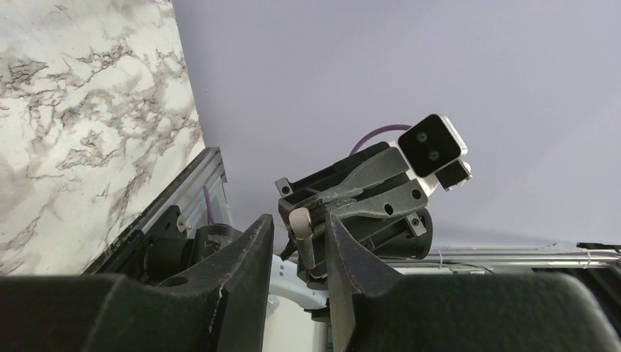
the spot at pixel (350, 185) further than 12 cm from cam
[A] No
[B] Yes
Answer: [B]
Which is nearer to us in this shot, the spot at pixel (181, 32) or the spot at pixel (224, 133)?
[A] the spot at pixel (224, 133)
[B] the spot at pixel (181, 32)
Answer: [B]
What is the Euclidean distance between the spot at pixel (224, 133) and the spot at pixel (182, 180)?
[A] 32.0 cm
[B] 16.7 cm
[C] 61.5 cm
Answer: [B]
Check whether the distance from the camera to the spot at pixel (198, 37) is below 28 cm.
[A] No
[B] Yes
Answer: [A]
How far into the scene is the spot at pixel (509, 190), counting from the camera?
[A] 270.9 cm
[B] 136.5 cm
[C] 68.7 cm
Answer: [C]
